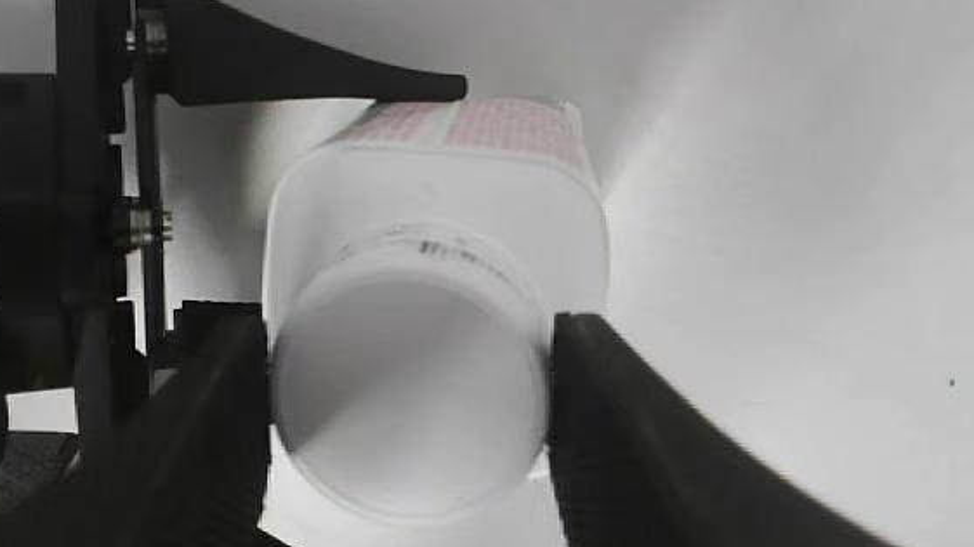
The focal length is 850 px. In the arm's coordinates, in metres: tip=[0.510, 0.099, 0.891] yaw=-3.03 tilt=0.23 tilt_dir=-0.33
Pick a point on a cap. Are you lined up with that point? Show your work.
Cap: pixel (408, 400)
Where the gripper would land: (414, 379)
Error right in the image ~ 0.000 m
Error up in the image ~ 0.001 m
Image right, in the arm's axes = (cos(yaw), sin(yaw)) = (cos(-3.03), sin(-3.03)) = (-0.994, -0.111)
Image up, in the arm's axes = (-sin(yaw), cos(yaw)) = (0.111, -0.994)
Move = error right * image right + error up * image up = 0.000 * (-0.994, -0.111) + 0.001 * (0.111, -0.994) = (0.000, -0.001) m
Target = tip + move = (0.510, 0.099) + (0.000, -0.001) = (0.510, 0.098) m
Length of the move = sqrt(0.000**2 + (-0.001)**2) = 0.001 m
Lined up (within 0.02 m)? 0.001 < 0.02, so yes
